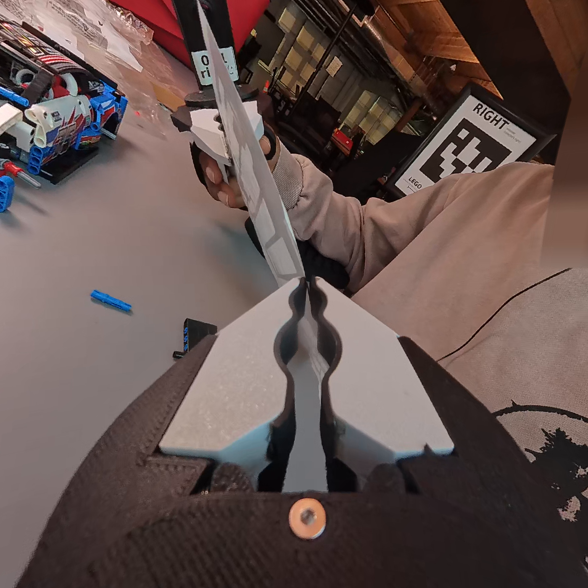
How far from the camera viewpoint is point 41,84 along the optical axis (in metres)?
0.25

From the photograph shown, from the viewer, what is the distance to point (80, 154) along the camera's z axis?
1.030 feet

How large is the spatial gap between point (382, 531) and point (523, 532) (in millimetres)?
25

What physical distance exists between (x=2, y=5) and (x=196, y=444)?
1.691 feet

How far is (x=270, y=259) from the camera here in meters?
0.18

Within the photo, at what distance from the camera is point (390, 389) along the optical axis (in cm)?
7.6

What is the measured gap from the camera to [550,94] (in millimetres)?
3890

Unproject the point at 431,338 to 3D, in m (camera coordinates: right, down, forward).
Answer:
(0.147, 0.048, 0.316)

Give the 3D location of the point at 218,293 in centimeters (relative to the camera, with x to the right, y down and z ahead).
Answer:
(-7.0, 0.1, 29.3)

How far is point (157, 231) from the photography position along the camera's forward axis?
30.8 centimetres

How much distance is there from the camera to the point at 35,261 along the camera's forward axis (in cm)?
20.5

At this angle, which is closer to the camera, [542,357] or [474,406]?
[474,406]

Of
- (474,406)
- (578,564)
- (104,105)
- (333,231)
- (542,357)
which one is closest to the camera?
(578,564)

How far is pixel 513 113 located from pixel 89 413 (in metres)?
0.95

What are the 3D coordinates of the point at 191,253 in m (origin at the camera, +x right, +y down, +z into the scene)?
(-0.101, -0.039, 0.315)

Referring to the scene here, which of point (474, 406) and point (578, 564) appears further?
point (474, 406)

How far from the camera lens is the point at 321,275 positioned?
441 mm

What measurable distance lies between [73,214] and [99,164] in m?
0.11

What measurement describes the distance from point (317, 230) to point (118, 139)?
275 millimetres

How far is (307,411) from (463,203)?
1.069ft

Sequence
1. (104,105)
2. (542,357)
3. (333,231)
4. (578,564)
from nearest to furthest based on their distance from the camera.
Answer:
(578,564) < (542,357) < (104,105) < (333,231)

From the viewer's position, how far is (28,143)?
250 mm

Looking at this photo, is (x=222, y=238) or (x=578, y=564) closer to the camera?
(x=578, y=564)
